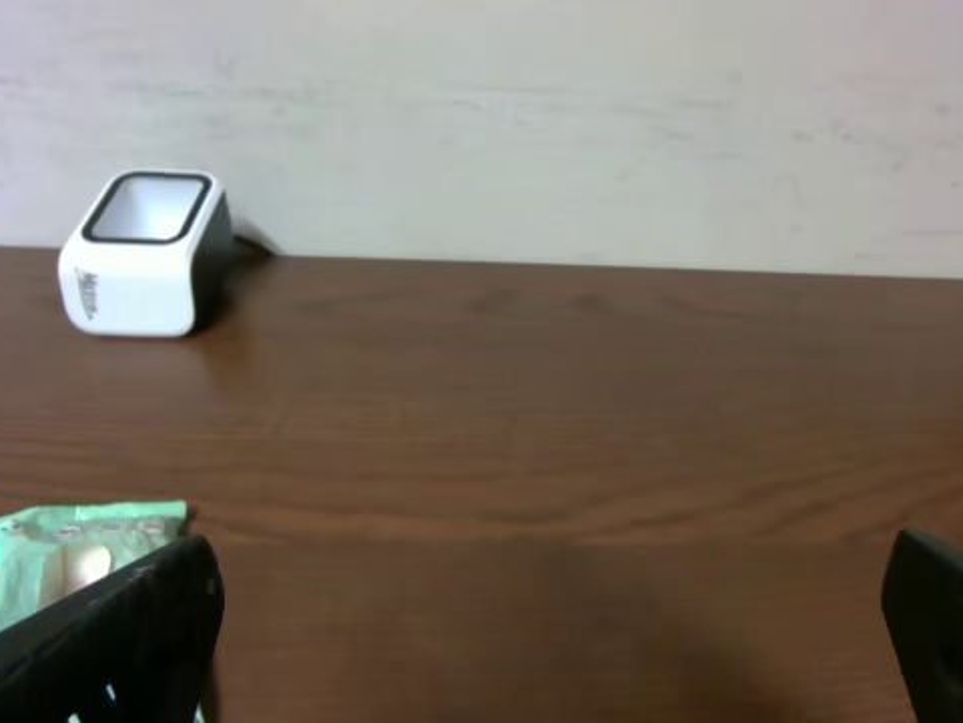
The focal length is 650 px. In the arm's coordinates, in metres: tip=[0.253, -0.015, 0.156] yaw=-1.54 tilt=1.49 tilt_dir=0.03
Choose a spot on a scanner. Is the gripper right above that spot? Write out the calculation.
Scanner: pixel (145, 254)
Spot straight below the gripper: below the picture
Offset right in the picture ≈ -0.258 m
Offset up in the picture ≈ 0.331 m
Picture right, in the arm's axes = (cos(yaw), sin(yaw)) = (cos(-1.54), sin(-1.54)) = (0.031, -1.000)
Picture up, in the arm's axes = (-sin(yaw), cos(yaw)) = (1.000, 0.031)
Move = offset right × picture right + offset up × picture up = -0.258 × (0.031, -1.000) + 0.331 × (1.000, 0.031) = (0.323, 0.268) m
Target = tip + move = (0.253, -0.015) + (0.323, 0.268) = (0.576, 0.253) m
Distance to move = √(0.323² + 0.268²) = 0.420 m
Lined up (within 0.02 m)? 0.420 ≥ 0.02, so no
